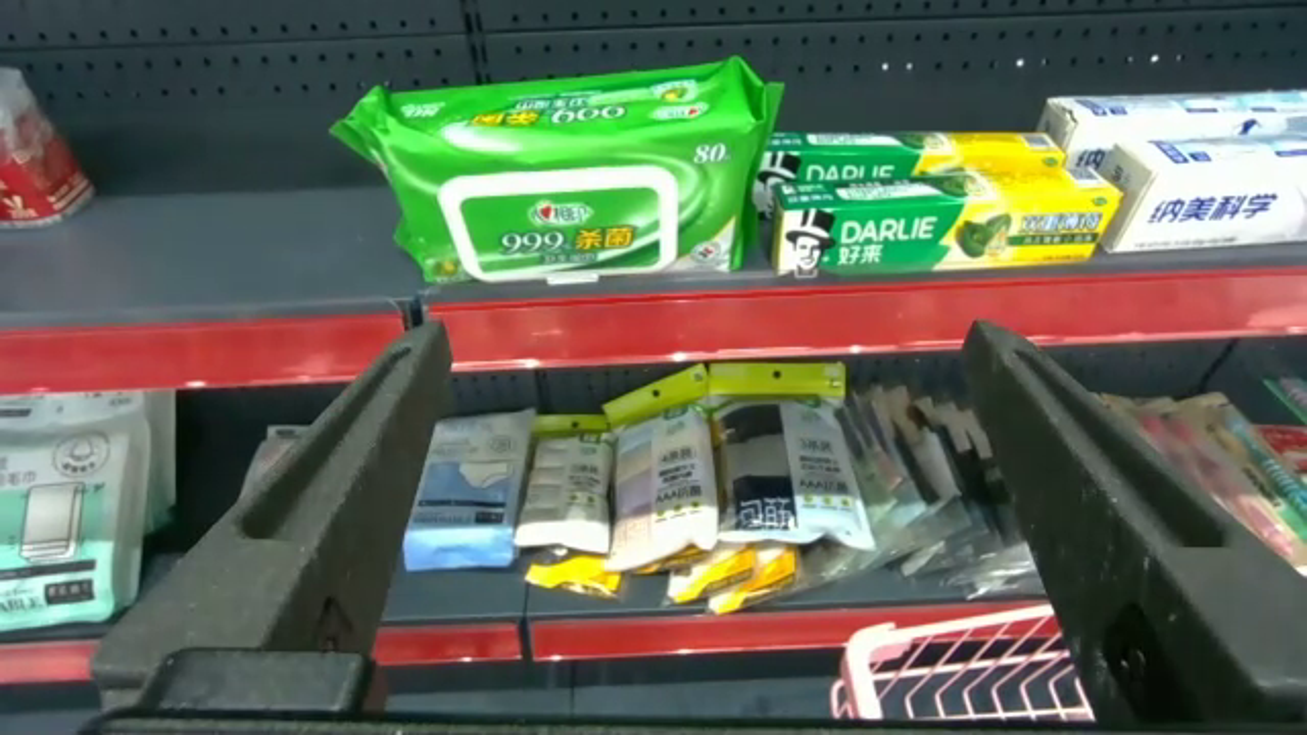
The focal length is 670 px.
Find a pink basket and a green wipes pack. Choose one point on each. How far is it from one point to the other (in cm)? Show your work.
Pink basket: pixel (983, 666), depth ≈ 80.7 cm
Green wipes pack: pixel (574, 180), depth ≈ 32.1 cm
Offset across the image ≈ 63.4 cm
Depth offset = 80.7 - 32.1 = 48.6 cm
Straight-line distance = √(offset across the image² + depth offset²) = √(63.4² + 48.6²) = 79.9 cm
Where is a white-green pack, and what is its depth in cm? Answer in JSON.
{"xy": [74, 437], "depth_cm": 71.3}
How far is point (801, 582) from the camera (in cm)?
71.0
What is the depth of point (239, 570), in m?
0.074
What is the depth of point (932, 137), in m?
0.435
